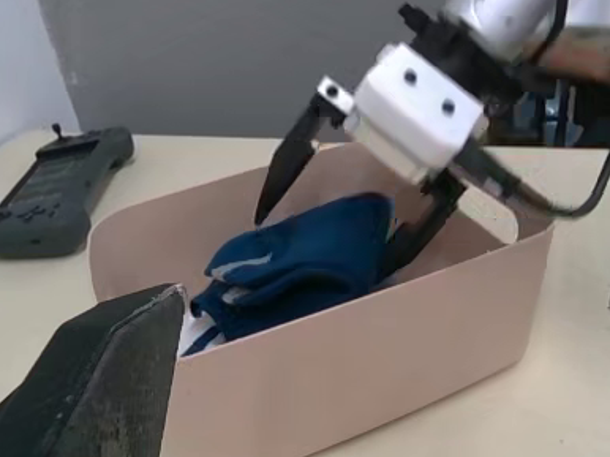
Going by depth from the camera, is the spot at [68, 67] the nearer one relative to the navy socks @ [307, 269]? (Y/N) N.
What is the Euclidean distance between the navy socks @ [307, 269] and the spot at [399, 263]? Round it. 6 centimetres.
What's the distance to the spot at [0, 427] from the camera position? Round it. 6 centimetres.
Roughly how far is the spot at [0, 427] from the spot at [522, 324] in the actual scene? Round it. 32 centimetres.
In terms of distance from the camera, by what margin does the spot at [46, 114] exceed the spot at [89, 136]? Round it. 17 centimetres.
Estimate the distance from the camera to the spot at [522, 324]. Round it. 34 centimetres.
